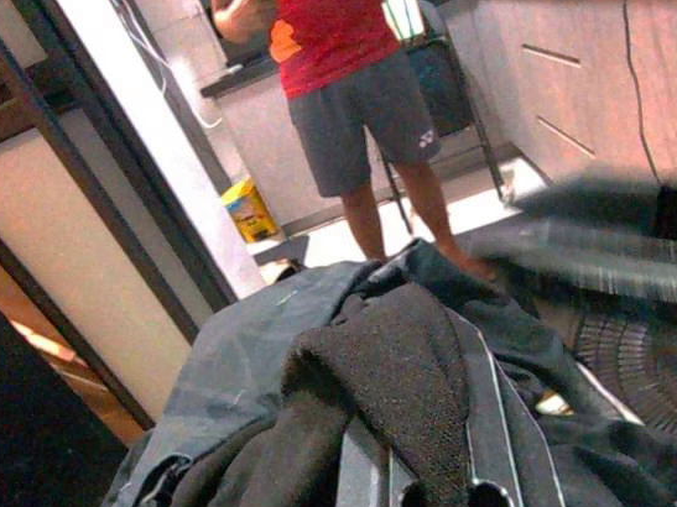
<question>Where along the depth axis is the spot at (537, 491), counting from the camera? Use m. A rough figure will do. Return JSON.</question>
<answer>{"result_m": 0.06}</answer>
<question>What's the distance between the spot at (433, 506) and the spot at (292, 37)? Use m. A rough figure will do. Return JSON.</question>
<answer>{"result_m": 1.31}</answer>
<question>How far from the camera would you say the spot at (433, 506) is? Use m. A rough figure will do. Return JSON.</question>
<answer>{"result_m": 0.06}</answer>
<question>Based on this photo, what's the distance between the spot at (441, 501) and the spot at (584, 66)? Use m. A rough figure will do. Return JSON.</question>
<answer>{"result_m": 1.33}</answer>
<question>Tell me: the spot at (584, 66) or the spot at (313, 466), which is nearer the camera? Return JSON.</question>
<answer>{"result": "spot at (313, 466)"}</answer>
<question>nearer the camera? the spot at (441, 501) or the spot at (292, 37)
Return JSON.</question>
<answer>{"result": "spot at (441, 501)"}</answer>
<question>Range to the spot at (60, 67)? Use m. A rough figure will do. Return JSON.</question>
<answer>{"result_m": 0.91}</answer>
